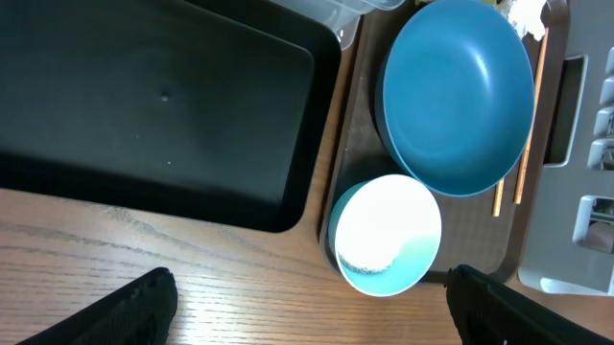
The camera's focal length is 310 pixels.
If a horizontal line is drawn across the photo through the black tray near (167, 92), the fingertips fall below it.
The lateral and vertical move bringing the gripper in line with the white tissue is 25.5 cm right and 8.0 cm up.
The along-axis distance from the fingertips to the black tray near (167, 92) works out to 19.7 cm.
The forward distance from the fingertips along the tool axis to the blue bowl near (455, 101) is 29.6 cm.
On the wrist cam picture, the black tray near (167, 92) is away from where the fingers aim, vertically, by 1.7 cm up.
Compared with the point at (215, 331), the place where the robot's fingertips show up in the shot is higher.
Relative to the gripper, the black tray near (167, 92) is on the left.
